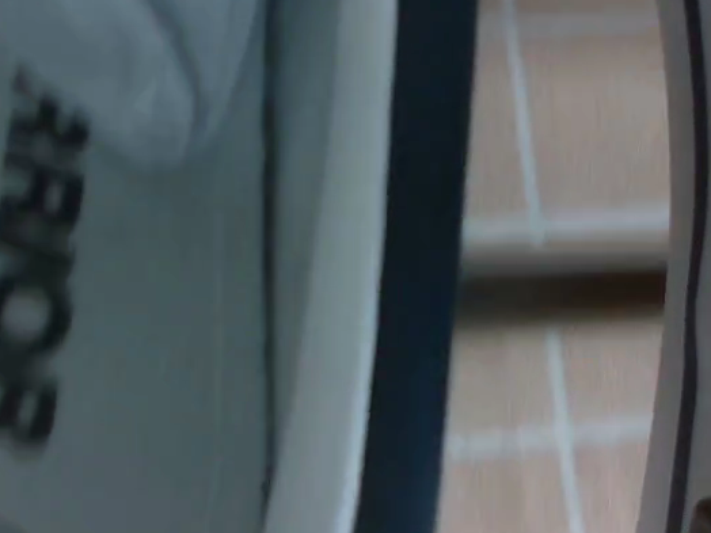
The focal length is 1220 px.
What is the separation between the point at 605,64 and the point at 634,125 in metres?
0.014

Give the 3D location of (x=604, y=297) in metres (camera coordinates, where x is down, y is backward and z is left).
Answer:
(0.006, -0.243, -0.049)

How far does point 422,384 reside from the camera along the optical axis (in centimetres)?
8.9

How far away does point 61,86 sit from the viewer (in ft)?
0.369

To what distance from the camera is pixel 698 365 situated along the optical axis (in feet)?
0.399

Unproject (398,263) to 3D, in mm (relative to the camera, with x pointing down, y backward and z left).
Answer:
(0, -92, -3)

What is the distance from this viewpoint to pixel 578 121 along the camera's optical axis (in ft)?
0.823

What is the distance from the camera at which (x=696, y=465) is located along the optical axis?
0.122m

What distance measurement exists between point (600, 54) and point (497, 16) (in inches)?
0.92

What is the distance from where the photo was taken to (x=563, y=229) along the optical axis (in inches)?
9.62

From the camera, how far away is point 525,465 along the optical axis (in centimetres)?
23.2

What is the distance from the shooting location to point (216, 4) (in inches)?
4.58

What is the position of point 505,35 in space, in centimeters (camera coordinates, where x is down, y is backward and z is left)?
(-4.7, -25.0, -3.0)

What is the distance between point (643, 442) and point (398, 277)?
0.161 meters

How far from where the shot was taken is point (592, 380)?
23.9cm
